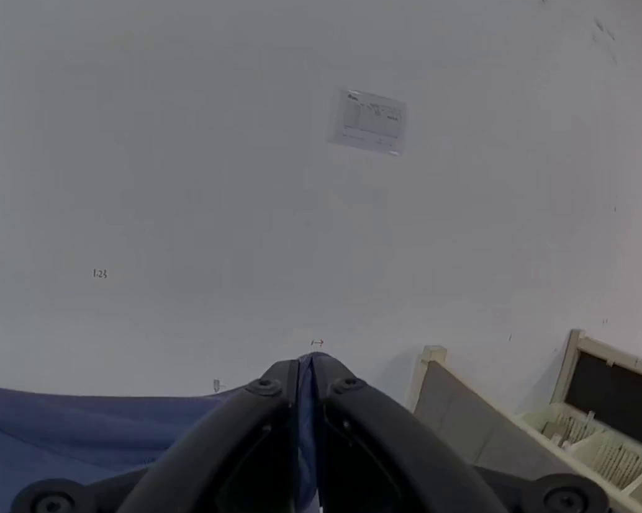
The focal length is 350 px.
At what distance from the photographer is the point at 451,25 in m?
0.935

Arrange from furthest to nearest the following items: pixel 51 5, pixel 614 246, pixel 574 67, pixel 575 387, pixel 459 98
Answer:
pixel 614 246 > pixel 575 387 > pixel 574 67 > pixel 459 98 > pixel 51 5

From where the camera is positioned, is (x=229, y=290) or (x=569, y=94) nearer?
(x=229, y=290)

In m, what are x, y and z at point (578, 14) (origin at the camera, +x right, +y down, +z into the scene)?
(1.154, -1.008, 1.016)

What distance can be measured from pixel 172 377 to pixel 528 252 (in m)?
1.246

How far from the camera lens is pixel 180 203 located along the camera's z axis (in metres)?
0.826

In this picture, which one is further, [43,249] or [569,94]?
[569,94]

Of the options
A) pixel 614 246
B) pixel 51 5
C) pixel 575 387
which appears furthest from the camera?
pixel 614 246

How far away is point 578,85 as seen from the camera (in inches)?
43.28

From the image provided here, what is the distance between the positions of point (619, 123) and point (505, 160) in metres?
0.860

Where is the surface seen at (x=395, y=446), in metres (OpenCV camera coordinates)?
(0.015, 0.040, 0.067)

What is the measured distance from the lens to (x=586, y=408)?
115.4 cm

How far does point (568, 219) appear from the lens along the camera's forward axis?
3.986 feet

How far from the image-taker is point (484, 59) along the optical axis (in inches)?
38.81

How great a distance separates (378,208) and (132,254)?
2.202ft

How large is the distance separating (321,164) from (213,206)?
1.004 feet

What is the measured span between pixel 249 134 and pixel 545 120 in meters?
1.088

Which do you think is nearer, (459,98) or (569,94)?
(459,98)

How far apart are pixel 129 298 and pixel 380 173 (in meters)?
0.760

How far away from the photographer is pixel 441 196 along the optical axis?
40.46 inches

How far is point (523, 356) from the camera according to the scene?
4.138 feet

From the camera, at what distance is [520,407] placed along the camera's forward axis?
1.315 metres

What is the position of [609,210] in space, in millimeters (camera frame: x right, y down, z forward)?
(1363, -167, 1299)
